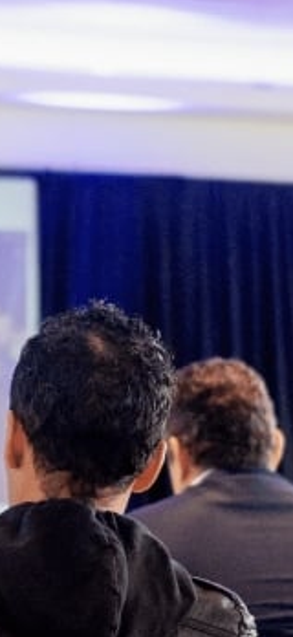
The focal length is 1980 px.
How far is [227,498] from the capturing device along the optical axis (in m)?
3.72

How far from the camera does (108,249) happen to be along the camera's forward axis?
947cm

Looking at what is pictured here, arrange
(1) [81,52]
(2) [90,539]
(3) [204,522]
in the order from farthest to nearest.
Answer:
(1) [81,52] > (3) [204,522] > (2) [90,539]

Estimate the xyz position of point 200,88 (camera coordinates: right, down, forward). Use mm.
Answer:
(221, -936, 8167)

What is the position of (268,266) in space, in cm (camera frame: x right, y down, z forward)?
(60, -26, 975)

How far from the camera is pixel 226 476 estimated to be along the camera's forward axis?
12.4ft

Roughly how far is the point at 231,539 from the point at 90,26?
14.2ft

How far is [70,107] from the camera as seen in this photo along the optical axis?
846 centimetres

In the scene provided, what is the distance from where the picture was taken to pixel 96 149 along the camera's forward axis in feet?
29.3

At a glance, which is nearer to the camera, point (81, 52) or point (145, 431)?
point (145, 431)

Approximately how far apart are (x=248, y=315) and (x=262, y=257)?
0.97 feet

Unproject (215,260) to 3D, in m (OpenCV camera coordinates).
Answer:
(0.33, -0.28, 9.67)

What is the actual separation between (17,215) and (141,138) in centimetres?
67

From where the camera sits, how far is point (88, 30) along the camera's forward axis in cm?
774

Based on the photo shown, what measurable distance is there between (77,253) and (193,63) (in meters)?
1.54

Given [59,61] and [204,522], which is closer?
[204,522]

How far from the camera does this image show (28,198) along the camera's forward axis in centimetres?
904

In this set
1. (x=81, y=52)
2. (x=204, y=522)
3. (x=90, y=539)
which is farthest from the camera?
(x=81, y=52)

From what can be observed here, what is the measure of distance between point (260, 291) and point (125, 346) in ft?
25.3

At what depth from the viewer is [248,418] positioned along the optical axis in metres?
3.81

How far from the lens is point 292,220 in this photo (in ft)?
31.8

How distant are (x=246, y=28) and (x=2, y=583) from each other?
244 inches

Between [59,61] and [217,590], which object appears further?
[59,61]
